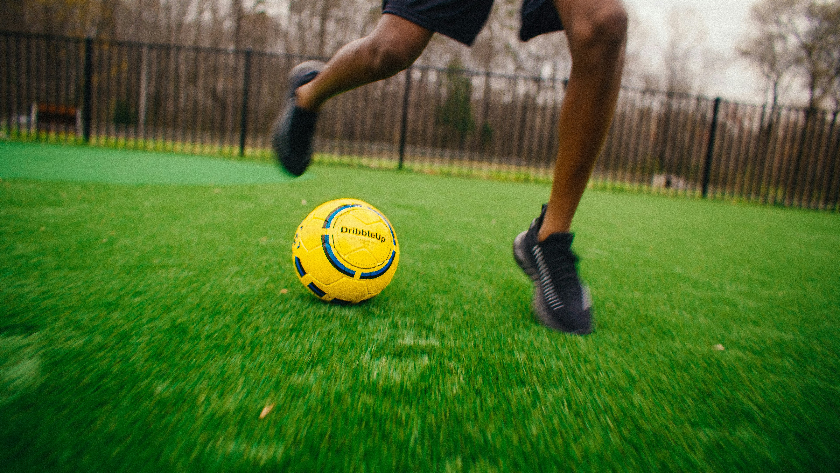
The black athletic shoe at <553, 279> has a depth from the camera of 39.6 inches.
The yellow soccer ball at <345, 251> is at a depth of 37.8 inches.
The 3D distance between the black athletic shoe at <553, 279> and the yellow soccer ball at <345, 251> comes to 17.0 inches.
